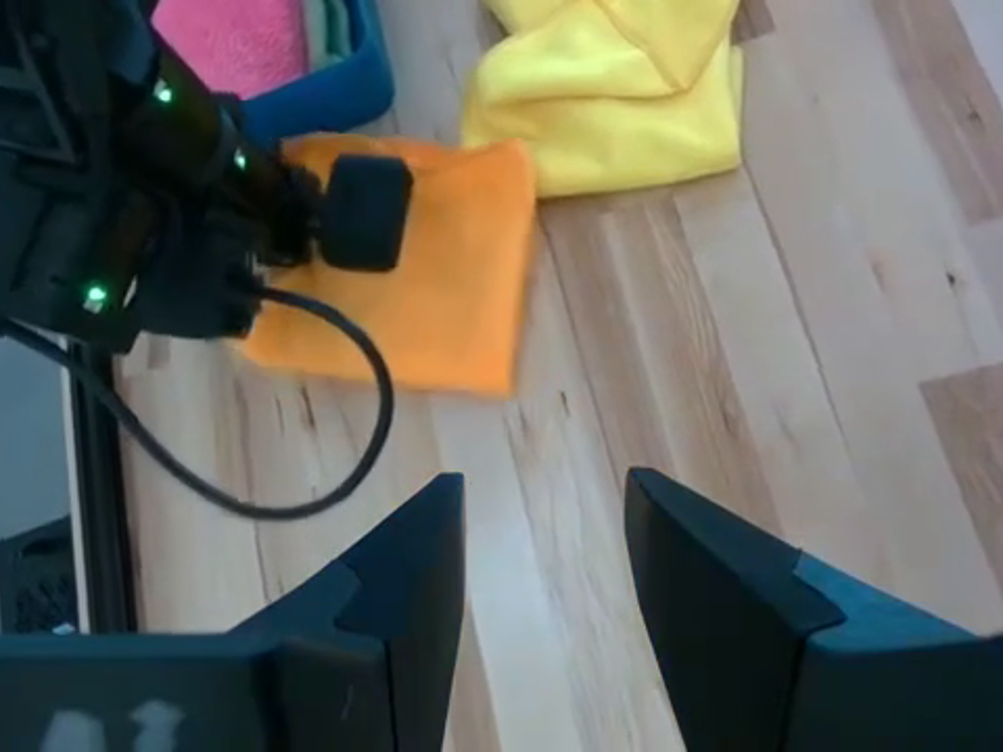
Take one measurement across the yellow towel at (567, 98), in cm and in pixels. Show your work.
Physical size ≈ 16.1 cm
Edges: (467, 98), (740, 98)
Size in the image = 740 − 467 = 273 px
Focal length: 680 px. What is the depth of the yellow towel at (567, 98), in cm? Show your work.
Depth = focal length × physical size / size in the image = 680 × 16.1 / 273 = 40.1 cm
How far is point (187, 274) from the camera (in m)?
0.310
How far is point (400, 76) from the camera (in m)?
0.470
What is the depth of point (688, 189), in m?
0.402
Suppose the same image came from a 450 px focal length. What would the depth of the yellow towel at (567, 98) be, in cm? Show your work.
Depth = focal length × physical size / size in the image = 450 × 16.1 / 273 = 26.5 cm
